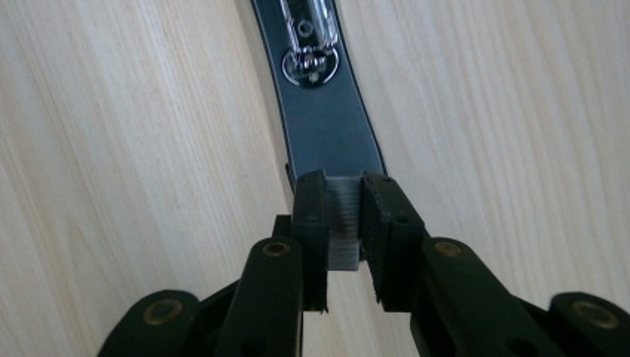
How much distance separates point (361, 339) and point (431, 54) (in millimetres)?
172

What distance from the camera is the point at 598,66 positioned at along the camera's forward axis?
189 mm

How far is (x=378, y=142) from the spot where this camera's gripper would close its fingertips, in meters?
0.079

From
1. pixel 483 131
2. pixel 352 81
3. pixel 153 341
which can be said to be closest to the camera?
pixel 153 341

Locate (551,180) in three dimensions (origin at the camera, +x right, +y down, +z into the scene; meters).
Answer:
(0.144, 0.002, 0.194)

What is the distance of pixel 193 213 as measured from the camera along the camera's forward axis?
0.180 m

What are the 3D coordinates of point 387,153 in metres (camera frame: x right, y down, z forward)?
(0.041, -0.014, 0.185)

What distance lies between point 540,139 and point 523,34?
0.061 meters

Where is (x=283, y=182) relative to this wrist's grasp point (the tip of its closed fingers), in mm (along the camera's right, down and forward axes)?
(-26, -4, 69)

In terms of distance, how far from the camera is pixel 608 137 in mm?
194

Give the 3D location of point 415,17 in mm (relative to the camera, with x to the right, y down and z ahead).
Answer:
(56, -89, 178)

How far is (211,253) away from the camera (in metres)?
0.183

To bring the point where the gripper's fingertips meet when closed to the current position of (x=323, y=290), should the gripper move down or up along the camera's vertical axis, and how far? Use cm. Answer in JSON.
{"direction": "down", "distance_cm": 2.0}

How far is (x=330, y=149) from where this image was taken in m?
0.168

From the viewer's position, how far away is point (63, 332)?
0.594ft

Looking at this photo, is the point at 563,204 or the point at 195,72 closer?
the point at 195,72

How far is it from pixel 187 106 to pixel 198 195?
49 mm

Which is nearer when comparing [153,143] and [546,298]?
[153,143]

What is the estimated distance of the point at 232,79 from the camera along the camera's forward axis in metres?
0.174

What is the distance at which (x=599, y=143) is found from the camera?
0.194 metres

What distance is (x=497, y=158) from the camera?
0.190 meters

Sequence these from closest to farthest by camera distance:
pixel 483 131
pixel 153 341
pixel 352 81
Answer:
pixel 153 341, pixel 352 81, pixel 483 131

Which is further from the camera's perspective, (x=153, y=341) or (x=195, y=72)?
(x=195, y=72)

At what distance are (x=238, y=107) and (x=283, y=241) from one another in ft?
0.392

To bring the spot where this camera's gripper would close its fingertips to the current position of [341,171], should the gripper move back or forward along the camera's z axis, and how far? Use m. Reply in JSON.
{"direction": "forward", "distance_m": 0.057}

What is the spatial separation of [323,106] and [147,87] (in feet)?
0.309
